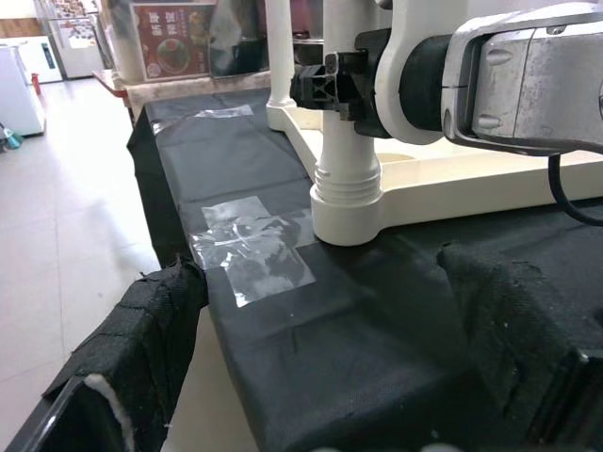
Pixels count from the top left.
> Which is closer to where the photo was taken from, the point at (361,335) or the point at (177,355)? Use a full sentence.
Out of the point at (361,335) and the point at (177,355), closest to the camera is the point at (177,355).
> Can you see whether the point at (208,197) or the point at (444,71) is farther from the camera? Use a full sentence.
Given the point at (208,197) and the point at (444,71), the farther one from the lens is the point at (208,197).
> Find the distance between the point at (177,355) and the point at (444,71). Give it in m. Use a full sentence.
The distance separating the point at (177,355) and the point at (444,71) is roughly 0.147 metres.
> How far back from the lens is the point at (347,30)? Give it in m. Use a full sentence.
The z-distance from the camera to the point at (347,30) is 0.218 metres.
> I want to know how far the point at (365,140) is from the camera. Give it in m. Use a full sentence.
The point at (365,140) lies at roughly 0.253 metres from the camera.
> How far do you reckon the point at (365,140) is from the point at (347,30)? Give it in m. Use a full sentence.
From the point at (365,140) to the point at (347,30) it is 0.068 metres.
